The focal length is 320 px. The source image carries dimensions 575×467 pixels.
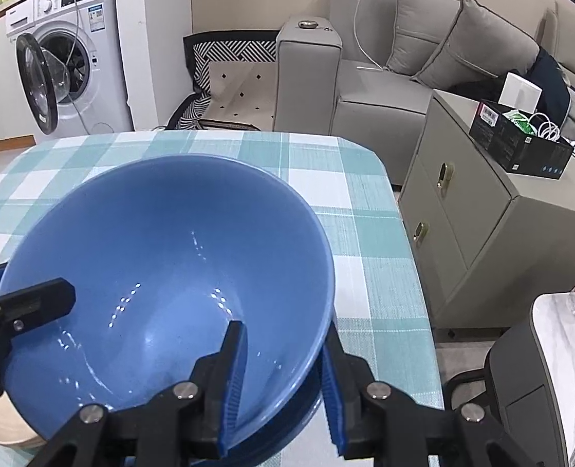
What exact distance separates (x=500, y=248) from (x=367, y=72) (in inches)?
38.26

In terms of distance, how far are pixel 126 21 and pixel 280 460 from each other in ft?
4.50

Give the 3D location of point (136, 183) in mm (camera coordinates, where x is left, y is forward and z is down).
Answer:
(94, 180, -32)

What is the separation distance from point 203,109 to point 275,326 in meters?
1.70

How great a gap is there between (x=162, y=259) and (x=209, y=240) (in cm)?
3.6

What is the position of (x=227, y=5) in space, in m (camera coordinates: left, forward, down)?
(0.298, 1.301, -1.186)

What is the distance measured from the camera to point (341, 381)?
83mm

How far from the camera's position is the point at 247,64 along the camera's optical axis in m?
1.53

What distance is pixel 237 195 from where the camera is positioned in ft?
0.59

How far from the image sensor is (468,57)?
0.90m

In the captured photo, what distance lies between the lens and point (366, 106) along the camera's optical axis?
910 millimetres

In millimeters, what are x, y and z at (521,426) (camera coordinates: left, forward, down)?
(-385, 331, 305)

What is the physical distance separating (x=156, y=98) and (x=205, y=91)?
20.19 inches

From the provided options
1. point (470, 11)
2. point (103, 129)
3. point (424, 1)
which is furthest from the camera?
point (103, 129)

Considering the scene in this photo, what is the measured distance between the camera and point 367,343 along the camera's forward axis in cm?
25.4

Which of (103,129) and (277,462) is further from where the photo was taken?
(103,129)

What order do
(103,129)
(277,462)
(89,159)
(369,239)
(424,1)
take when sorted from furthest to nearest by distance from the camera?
1. (103,129)
2. (424,1)
3. (89,159)
4. (369,239)
5. (277,462)

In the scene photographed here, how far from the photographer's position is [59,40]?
0.86 m

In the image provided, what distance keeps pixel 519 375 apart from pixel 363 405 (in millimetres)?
506

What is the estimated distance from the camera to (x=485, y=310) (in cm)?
57.3

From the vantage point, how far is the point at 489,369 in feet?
1.51

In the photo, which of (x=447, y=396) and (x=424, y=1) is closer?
(x=447, y=396)

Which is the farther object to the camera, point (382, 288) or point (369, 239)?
point (369, 239)
